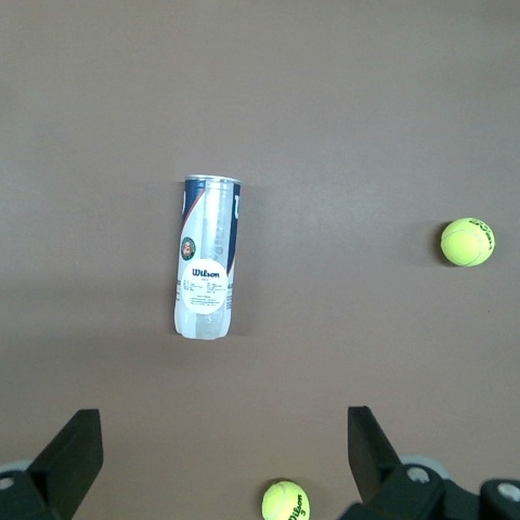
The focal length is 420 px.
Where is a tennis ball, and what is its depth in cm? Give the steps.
Pixel: (468, 243)
Endpoints: (468, 218), (468, 265)
Apparent size = 265 - 218 = 47 px
Real size ≈ 6.4 cm
Depth = focal length * real size / apparent size = 420 * 6.4 / 47 = 57.2 cm
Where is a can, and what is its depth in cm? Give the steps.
Pixel: (210, 197)
Endpoints: (201, 338), (213, 176)
Apparent size = sqrt((213 - 201)^2 + (338 - 176)^2) = 162 px
Real size ≈ 20.7 cm
Depth = focal length * real size / apparent size = 420 * 20.7 / 162 = 53.7 cm
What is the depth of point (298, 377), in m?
0.616
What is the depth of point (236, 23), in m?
0.579
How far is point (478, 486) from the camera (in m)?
0.633
